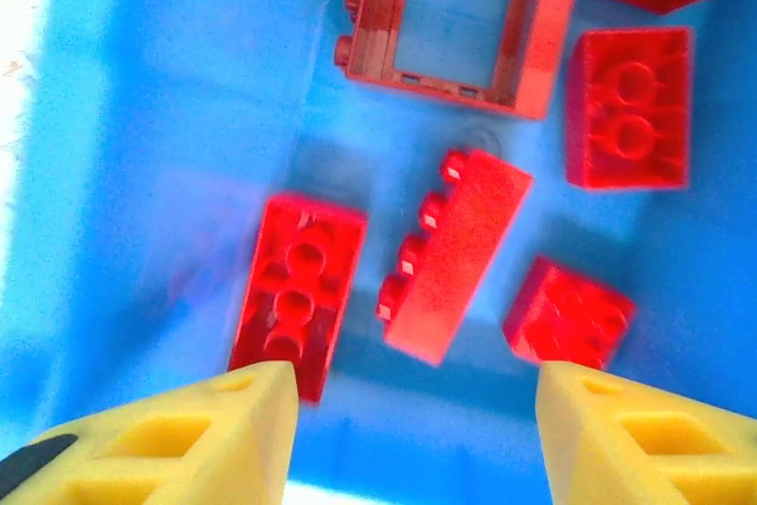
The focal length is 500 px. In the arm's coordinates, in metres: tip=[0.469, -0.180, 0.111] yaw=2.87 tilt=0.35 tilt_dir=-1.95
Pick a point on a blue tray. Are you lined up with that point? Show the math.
Blue tray: pixel (194, 95)
Spot straight below the gripper: (409, 301)
Gap right in the image: about -0.040 m
Gap up in the image: about 0.054 m
Image right, in the arm's axes = (cos(yaw), sin(yaw)) = (cos(2.87), sin(2.87)) = (-0.963, 0.268)
Image up, in the arm's axes = (-sin(yaw), cos(yaw)) = (-0.268, -0.963)
Move = gap right * image right + gap up * image up = -0.040 * (-0.963, 0.268) + 0.054 * (-0.268, -0.963) = (0.024, -0.063) m
Goal = tip + move = (0.469, -0.180) + (0.024, -0.063) = (0.493, -0.243) m
Distance to move = sqrt(0.024^2 + (-0.063)^2) = 0.067 m
Lined up (within 0.02 m)? 0.067 >= 0.02, so no
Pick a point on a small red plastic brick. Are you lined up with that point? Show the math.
Small red plastic brick: pixel (309, 239)
Spot straight below the gripper: (409, 301)
Gap right in the image: about -0.030 m
Gap up in the image: about 0.018 m
Image right, in the arm's axes = (cos(yaw), sin(yaw)) = (cos(2.87), sin(2.87)) = (-0.963, 0.268)
Image up, in the arm's axes = (-sin(yaw), cos(yaw)) = (-0.268, -0.963)
Move = gap right * image right + gap up * image up = -0.030 * (-0.963, 0.268) + 0.018 * (-0.268, -0.963) = (0.024, -0.025) m
Goal = tip + move = (0.469, -0.180) + (0.024, -0.025) = (0.493, -0.205) m
Distance to move = sqrt(0.024^2 + (-0.025)^2) = 0.035 m
Lined up (within 0.02 m)? 0.035 >= 0.02, so no
